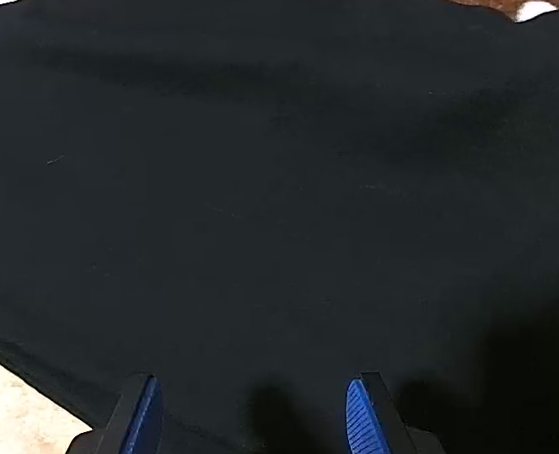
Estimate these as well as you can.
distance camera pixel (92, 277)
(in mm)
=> 197 mm.
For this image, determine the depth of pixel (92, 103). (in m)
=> I'd estimate 0.220 m.
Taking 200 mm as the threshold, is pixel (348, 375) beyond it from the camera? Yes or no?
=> no
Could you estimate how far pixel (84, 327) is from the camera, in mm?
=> Pixel (84, 327) sits about 192 mm away.
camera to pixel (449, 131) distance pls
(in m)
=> Looks like 0.175 m.
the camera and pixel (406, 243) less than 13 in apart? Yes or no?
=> yes
